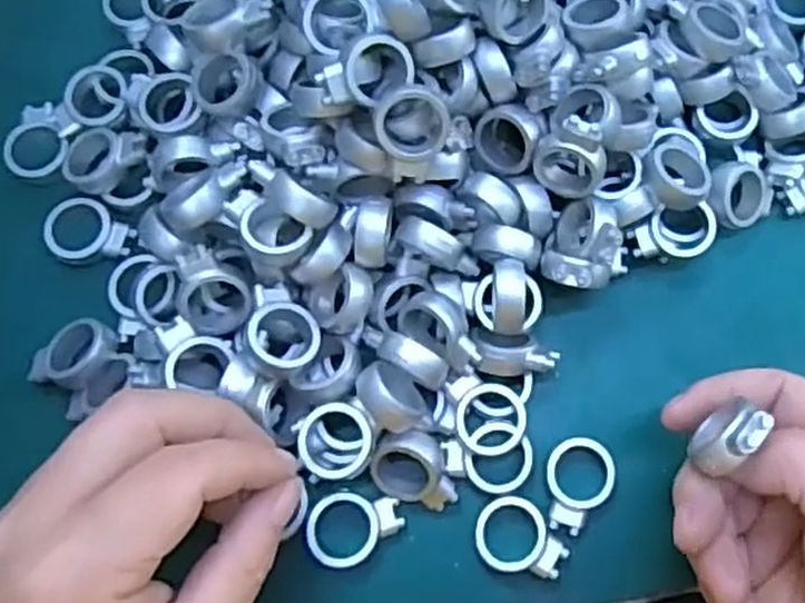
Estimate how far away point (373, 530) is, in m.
0.295
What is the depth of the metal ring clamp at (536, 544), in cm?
30.2
